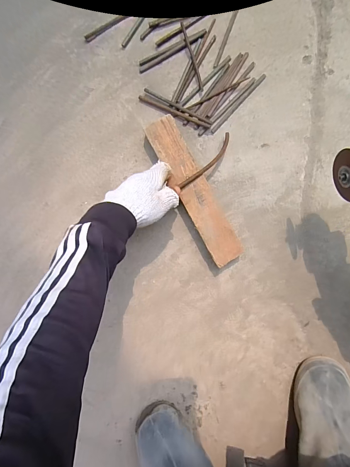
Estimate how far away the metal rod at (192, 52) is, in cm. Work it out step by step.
Edges: (181, 22), (201, 90)
Actual size ≈ 13.4 cm
Apparent size = √((201 - 181)² + (90 - 22)²) = 71 px
Focal length ≈ 280 px
Distance = focal length × actual size / apparent size = 280 × 13.4 / 71 = 52.8 cm
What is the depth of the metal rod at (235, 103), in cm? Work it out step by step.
Edges: (263, 73), (208, 132)
Actual size ≈ 15.2 cm
Apparent size = √((263 - 208)² + (132 - 73)²) = 81 px
Distance = focal length × actual size / apparent size = 280 × 15.2 / 81 = 52.5 cm
